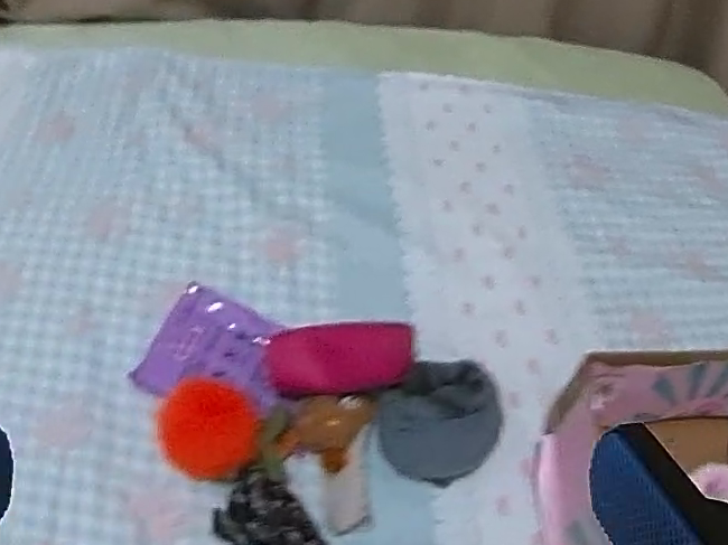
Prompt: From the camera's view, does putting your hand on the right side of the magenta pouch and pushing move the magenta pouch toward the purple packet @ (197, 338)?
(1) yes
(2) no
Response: (1)

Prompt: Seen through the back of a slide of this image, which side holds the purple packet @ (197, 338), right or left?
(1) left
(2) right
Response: (2)

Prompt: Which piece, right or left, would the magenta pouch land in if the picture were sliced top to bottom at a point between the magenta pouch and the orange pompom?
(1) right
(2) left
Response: (1)

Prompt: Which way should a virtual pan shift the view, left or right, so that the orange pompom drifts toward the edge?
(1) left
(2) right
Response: (2)

